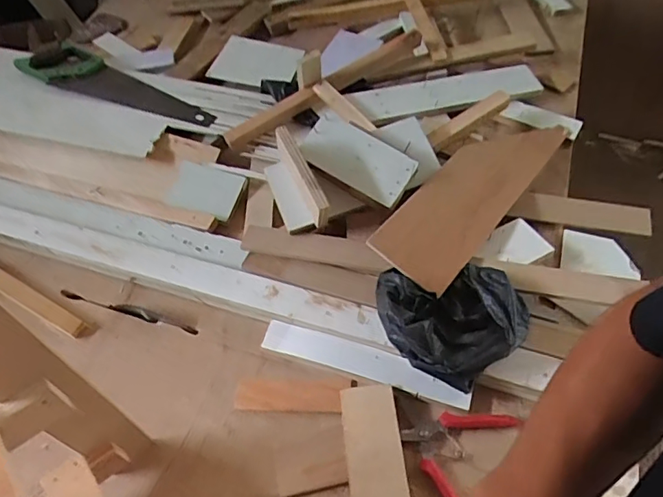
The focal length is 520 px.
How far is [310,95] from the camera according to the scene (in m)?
0.985

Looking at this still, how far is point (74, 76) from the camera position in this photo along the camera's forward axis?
1.070m

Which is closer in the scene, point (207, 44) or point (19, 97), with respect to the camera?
point (19, 97)

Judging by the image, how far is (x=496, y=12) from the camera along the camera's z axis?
130.0cm

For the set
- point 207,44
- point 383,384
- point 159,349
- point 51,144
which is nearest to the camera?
point 383,384

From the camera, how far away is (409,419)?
68.7cm

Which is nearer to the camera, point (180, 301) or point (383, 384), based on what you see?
point (383, 384)

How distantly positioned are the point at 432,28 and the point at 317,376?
80.5 centimetres

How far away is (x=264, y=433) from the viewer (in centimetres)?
69.5

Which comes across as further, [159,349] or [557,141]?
[557,141]

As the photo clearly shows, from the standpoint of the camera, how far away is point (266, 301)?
0.774 meters

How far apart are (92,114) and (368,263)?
0.636m

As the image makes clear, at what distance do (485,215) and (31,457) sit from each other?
2.433 ft

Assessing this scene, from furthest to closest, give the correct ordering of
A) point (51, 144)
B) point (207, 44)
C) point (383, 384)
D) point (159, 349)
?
point (207, 44) > point (51, 144) > point (159, 349) > point (383, 384)

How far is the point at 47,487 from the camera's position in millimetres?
574

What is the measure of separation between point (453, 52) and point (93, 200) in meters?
0.801

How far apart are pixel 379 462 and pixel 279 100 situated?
0.710 meters

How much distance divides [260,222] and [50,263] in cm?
35.8

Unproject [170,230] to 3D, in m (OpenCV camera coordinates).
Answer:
(-0.271, -0.029, 0.879)

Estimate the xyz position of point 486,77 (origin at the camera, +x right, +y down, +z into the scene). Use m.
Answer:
(0.338, -0.374, 1.138)

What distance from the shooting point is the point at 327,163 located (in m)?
0.818

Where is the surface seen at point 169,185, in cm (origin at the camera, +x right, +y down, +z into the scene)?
(-29.4, -11.5, 94.5)

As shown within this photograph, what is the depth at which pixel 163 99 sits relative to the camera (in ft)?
3.369
